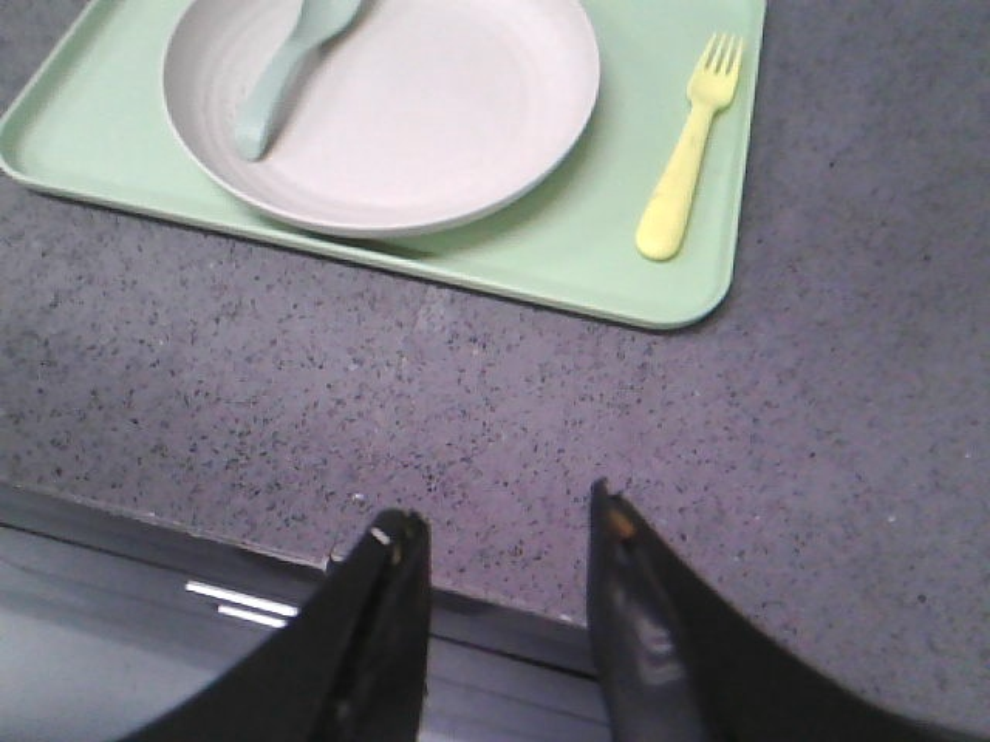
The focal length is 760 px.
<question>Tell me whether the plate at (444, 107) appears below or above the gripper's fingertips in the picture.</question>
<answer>The plate at (444, 107) appears above the gripper's fingertips in the picture.</answer>
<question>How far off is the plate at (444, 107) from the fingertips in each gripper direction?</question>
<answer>3.1 cm to the left, 5.0 cm up and 34.5 cm forward to get there.</answer>
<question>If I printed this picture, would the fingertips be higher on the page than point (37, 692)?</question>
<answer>Yes.</answer>
